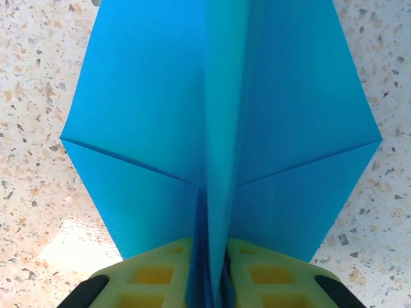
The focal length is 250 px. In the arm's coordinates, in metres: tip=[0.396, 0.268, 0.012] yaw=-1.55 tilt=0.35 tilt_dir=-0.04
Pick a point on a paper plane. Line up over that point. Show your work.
Paper plane: at (142, 103)
Going straight down, the gripper lands at: (210, 250)
Offset right in the picture ≈ -0.023 m
Offset up in the picture ≈ 0.053 m
Picture right, in the arm's axes = (cos(yaw), sin(yaw)) = (cos(-1.55), sin(-1.55)) = (0.021, -1.000)
Picture up, in the arm's axes = (-sin(yaw), cos(yaw)) = (1.000, 0.021)
Move = offset right × picture right + offset up × picture up = -0.023 × (0.021, -1.000) + 0.053 × (1.000, 0.021) = (0.053, 0.024) m
Target = tip + move = (0.396, 0.268) + (0.053, 0.024) = (0.449, 0.292) m
Distance to move = √(0.053² + 0.024²) = 0.058 m
Lined up already (within 0.02 m)? 0.058 ≥ 0.02, so no
